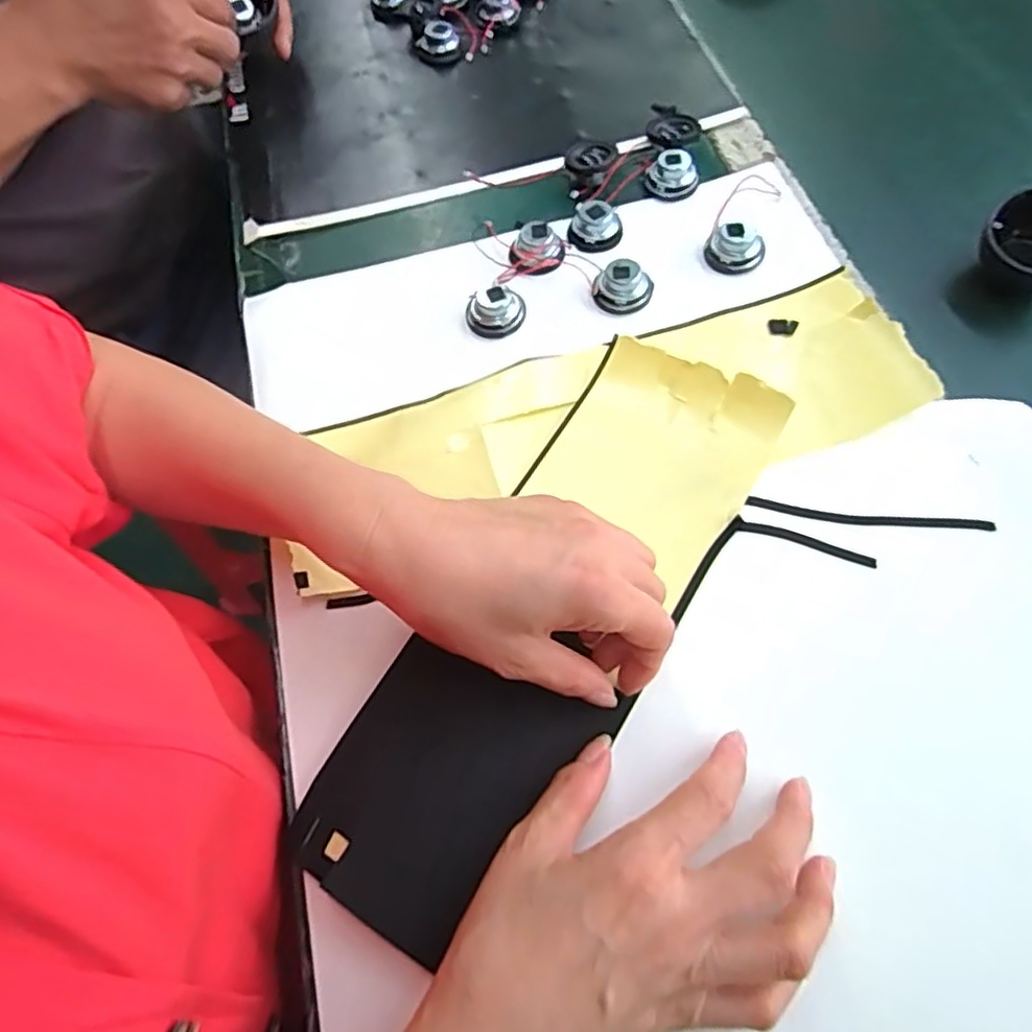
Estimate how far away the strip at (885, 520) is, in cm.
35.3
